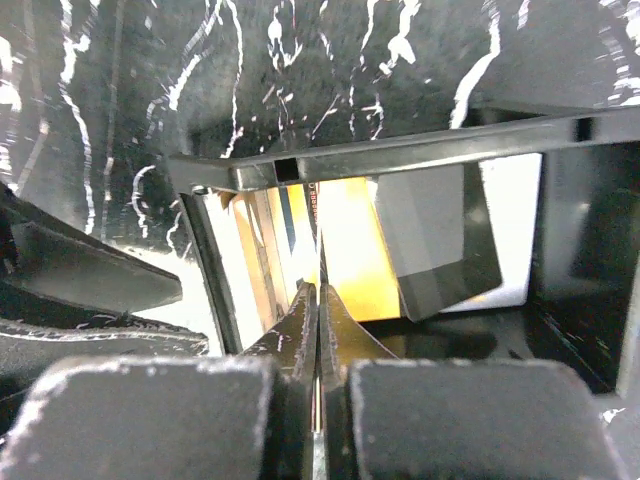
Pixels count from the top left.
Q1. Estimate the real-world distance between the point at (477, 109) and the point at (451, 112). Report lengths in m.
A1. Just about 0.012 metres.

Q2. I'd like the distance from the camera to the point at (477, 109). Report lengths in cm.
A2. Looks like 18.7 centimetres.

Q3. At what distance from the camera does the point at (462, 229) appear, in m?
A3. The camera is 0.196 metres from the point at (462, 229).

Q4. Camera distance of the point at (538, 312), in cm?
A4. Roughly 20.8 centimetres from the viewpoint.

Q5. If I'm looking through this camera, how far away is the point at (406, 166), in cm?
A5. The camera is 11.8 centimetres from the point at (406, 166).

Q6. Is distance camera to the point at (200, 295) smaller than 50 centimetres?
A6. yes

